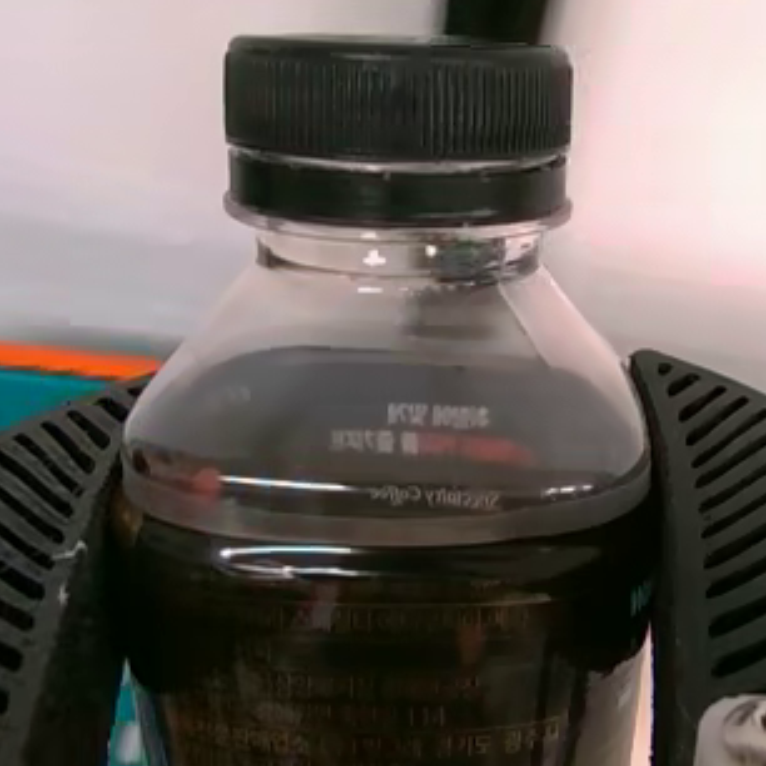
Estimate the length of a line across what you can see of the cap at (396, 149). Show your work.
True span ≈ 1.7 cm
Endpoints: (395, 224), (399, 39)
Span in pixels = √((399 − 395)² + (224 − 39)²) = 185 px
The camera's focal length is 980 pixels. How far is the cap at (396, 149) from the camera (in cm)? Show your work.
Distance from the camera = focal length × true span / span in pixels = 980 × 1.7 / 185 = 9.0 cm
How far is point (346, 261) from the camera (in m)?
0.101
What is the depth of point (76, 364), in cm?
40.2
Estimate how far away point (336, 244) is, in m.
0.100
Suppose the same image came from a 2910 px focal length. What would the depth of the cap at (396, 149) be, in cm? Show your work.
Distance from the camera = focal length × true span / span in pixels = 2910 × 1.7 / 185 = 26.7 cm
